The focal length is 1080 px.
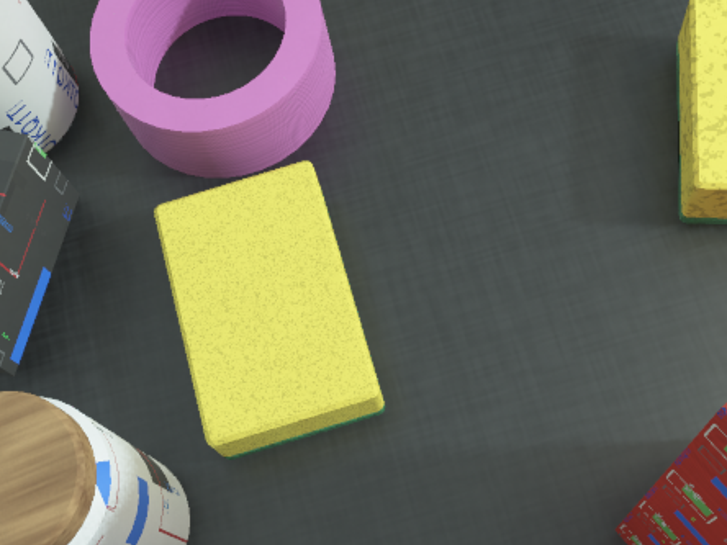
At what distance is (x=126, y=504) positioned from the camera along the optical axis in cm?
38.2

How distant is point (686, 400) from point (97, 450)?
0.812 ft

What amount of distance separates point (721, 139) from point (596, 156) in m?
0.06

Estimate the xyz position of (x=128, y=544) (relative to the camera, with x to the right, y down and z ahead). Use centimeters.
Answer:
(-8.5, 9.8, 39.3)

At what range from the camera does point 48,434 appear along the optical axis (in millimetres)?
353

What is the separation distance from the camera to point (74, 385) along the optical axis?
49.5cm

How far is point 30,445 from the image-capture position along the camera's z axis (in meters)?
0.35

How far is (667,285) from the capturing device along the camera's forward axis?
0.48m

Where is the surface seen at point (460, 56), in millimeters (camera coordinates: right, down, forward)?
(48, -107, 533)

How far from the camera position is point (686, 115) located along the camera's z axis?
18.92 inches

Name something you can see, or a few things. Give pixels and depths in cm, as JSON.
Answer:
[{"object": "sponge", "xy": [266, 311], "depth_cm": 46.1}, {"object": "jar", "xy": [46, 501], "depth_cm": 34.5}]

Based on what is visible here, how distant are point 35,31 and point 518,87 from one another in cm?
22.7

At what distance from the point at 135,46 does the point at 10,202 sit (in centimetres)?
10.2

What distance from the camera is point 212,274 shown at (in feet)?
1.54

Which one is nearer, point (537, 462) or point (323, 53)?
point (537, 462)

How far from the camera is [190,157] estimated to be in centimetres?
50.6
